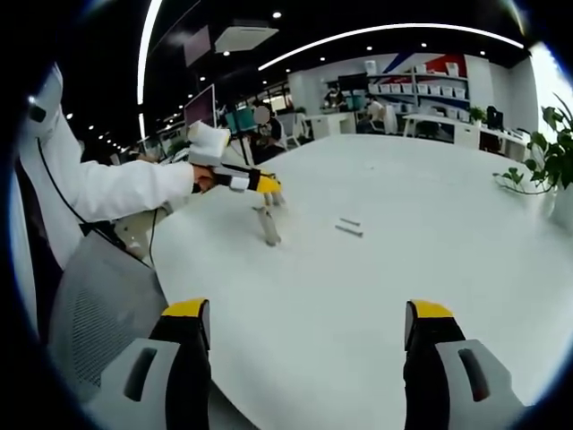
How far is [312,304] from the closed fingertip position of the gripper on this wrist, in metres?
0.087

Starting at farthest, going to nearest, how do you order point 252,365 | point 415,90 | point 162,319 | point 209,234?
point 415,90 > point 209,234 > point 252,365 > point 162,319

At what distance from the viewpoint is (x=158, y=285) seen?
11.31 inches

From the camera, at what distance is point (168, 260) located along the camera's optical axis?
0.327 metres

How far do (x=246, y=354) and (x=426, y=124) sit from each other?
4345mm

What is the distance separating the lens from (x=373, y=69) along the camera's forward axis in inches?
146.83

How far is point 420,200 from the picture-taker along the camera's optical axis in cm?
33.5

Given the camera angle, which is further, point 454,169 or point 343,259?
point 454,169

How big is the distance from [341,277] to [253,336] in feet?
0.422

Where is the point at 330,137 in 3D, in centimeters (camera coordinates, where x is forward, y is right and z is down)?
(107.0, 20.0, -49.8)

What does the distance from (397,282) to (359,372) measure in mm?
117

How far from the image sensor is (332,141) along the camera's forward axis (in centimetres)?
93.5

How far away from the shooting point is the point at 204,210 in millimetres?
497

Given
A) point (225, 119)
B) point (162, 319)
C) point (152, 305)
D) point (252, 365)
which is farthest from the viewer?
point (225, 119)

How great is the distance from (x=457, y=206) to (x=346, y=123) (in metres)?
3.848

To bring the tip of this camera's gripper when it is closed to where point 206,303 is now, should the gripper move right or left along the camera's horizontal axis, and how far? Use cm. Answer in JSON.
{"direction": "left", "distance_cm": 5.7}

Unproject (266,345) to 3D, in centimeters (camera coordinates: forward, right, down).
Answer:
(16.7, -3.3, 13.2)

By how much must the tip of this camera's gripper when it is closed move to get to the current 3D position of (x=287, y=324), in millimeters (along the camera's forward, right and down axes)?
(61, -15, 53)

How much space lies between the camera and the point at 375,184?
425 mm

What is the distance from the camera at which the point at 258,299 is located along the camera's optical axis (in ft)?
0.730

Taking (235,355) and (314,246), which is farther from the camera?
(314,246)

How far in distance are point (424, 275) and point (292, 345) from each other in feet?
0.583

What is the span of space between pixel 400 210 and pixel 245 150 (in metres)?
1.972

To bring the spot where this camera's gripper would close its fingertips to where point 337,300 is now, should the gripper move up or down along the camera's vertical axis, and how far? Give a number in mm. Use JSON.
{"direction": "down", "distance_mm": 31}

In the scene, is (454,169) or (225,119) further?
(225,119)

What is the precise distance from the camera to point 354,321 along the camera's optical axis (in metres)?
0.174

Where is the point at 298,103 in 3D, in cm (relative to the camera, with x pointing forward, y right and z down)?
(525.0, 2.5, -368.8)
